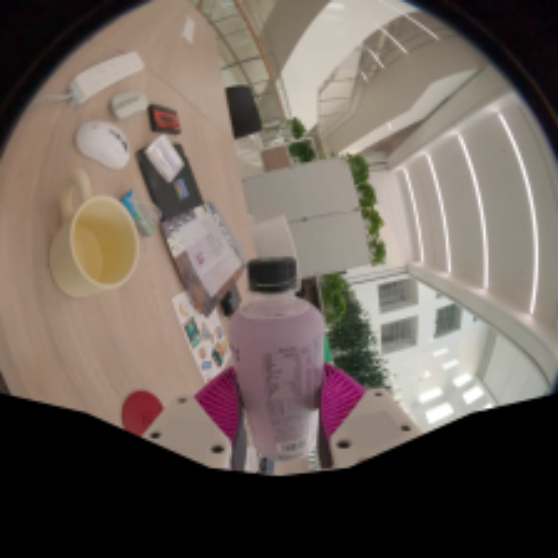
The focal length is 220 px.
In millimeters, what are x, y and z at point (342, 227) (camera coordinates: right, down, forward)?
(840, -675, 2814)

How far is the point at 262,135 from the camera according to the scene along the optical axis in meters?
3.074

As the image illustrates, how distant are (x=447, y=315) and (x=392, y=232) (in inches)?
137.81

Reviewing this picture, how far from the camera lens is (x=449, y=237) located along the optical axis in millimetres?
4730

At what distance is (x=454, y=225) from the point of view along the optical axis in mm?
4401

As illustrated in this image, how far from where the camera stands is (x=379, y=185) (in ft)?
22.065

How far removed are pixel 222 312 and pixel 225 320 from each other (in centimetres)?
2.1

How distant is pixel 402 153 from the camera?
559.7 cm

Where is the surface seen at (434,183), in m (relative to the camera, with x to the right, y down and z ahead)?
(4.737, -2.907, 4.900)

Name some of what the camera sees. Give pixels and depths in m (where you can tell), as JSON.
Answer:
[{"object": "desk", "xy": [193, 108], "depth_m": 0.501}, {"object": "clear water bottle", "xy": [275, 337]}, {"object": "yellow cup", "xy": [100, 242], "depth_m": 0.187}]

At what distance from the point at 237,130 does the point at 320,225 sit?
1.875 meters

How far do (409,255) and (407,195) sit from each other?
223.9 centimetres

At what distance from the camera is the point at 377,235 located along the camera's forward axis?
2.913 meters

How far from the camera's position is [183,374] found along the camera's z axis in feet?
1.095

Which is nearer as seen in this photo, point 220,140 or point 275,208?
point 220,140

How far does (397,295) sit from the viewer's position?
6.289 m

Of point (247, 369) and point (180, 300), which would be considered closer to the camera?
point (247, 369)

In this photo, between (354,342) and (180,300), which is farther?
(354,342)
